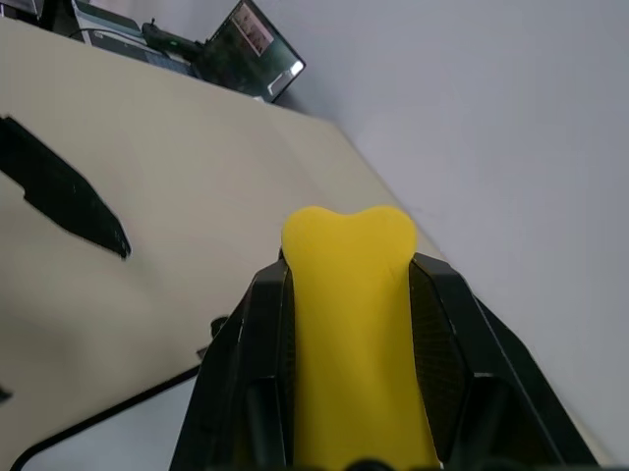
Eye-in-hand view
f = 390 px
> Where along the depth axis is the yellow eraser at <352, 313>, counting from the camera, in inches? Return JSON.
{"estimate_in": 3.4}
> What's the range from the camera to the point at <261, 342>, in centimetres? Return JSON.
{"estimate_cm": 6.5}
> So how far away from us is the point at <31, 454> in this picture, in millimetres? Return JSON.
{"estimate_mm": 161}
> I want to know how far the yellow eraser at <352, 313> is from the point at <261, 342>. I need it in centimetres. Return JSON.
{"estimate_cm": 2.7}
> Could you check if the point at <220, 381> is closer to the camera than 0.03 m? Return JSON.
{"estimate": false}
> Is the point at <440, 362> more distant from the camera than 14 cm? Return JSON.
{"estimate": false}
